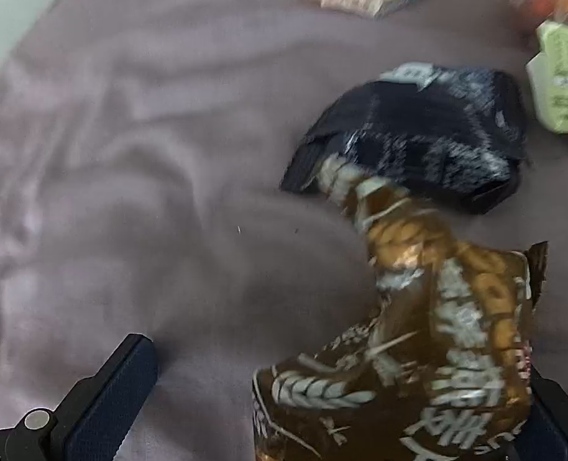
(1) Do you have the purple bedspread in sight?
Solution: yes
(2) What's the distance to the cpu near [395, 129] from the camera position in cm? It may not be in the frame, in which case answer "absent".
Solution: absent
(3) I'd like to know the distance between the crumpled brown snack bag near [406, 356] and the point at [3, 325]. Measure in cm. It may not be in the frame, in which case answer "absent".
Solution: ~15.7 centimeters
